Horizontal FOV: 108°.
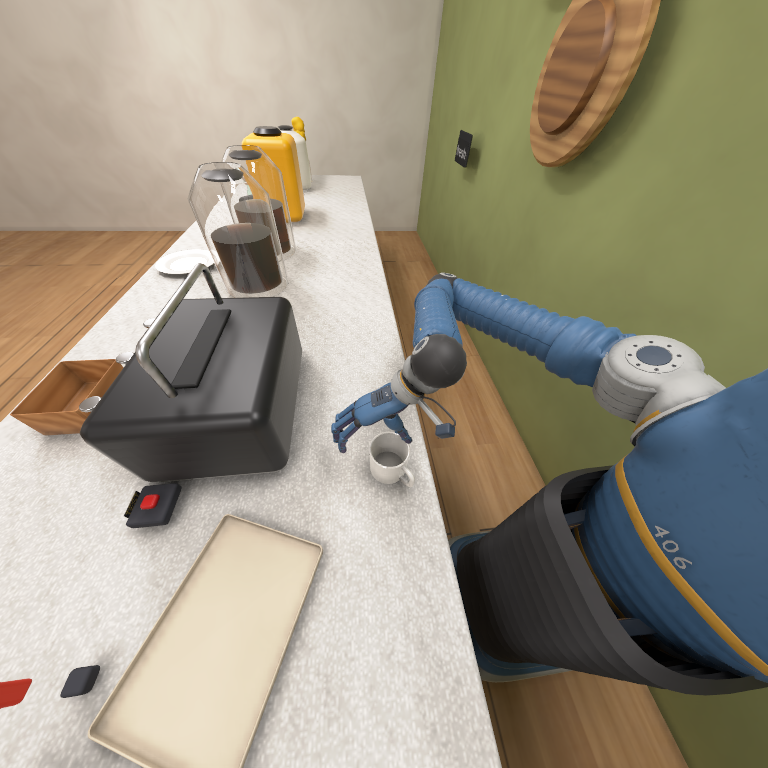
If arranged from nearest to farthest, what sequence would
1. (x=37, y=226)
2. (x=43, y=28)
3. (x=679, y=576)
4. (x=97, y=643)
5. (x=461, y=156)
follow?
(x=679, y=576)
(x=97, y=643)
(x=461, y=156)
(x=43, y=28)
(x=37, y=226)

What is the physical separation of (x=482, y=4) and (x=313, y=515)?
3.139 metres

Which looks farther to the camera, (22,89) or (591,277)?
(22,89)

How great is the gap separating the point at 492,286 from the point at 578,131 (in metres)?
0.915

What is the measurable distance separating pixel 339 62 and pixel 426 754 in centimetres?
427.2

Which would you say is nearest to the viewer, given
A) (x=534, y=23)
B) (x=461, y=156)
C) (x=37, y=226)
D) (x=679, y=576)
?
(x=679, y=576)

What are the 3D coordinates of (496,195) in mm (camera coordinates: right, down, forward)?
(726, -1217, 1771)

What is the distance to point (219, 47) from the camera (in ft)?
8.153

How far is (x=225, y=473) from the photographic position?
60.5 centimetres

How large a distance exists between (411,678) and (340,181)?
120.87 inches

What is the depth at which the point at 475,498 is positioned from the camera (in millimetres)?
1401

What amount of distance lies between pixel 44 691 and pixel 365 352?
899 millimetres

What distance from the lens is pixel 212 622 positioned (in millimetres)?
466

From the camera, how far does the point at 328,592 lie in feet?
1.651

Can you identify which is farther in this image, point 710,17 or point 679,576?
point 710,17

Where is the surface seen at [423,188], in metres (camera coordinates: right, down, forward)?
(0.487, -2.412, 3.385)

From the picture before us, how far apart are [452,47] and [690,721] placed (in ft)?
13.654

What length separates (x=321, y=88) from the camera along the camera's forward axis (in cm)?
274.1

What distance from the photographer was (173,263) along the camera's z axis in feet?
4.279

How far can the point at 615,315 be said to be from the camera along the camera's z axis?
3.346 feet

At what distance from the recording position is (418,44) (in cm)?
260.1

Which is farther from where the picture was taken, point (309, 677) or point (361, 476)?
point (361, 476)

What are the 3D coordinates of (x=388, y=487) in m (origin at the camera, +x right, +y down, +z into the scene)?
(0.010, 0.240, 0.637)
